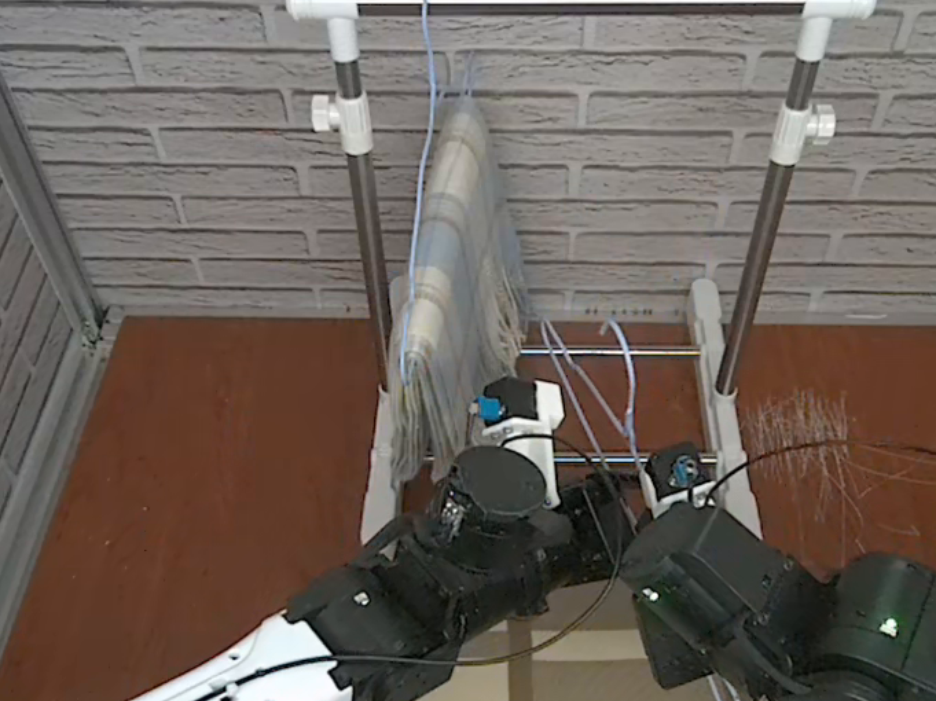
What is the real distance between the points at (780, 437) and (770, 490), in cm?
7.8
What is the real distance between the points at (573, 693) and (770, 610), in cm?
44.1
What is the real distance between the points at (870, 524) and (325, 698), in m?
0.721
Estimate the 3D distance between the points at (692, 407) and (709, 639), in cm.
64.5
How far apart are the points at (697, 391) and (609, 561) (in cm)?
55.3
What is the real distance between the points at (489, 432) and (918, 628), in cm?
30.5
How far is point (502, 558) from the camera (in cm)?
56.3
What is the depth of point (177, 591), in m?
0.998
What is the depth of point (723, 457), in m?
1.052
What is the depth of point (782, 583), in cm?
52.1
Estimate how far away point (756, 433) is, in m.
1.127
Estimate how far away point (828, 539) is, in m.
1.040
